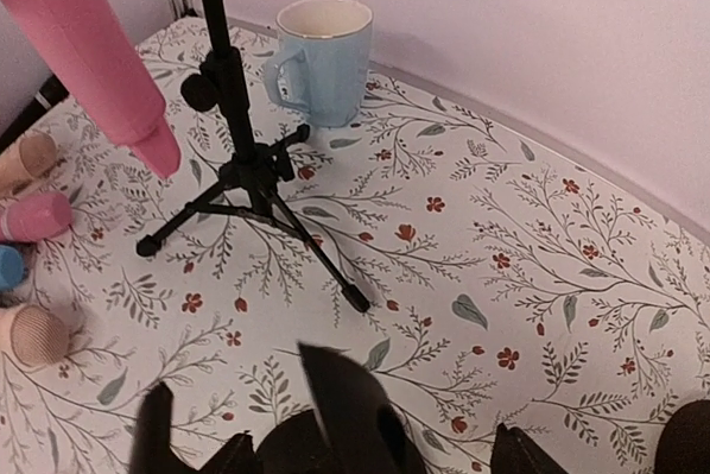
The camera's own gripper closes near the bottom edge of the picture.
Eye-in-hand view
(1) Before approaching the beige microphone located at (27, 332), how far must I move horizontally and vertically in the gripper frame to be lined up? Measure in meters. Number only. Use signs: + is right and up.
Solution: -0.245, -0.058
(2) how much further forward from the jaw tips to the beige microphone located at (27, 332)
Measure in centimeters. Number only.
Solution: 10.4
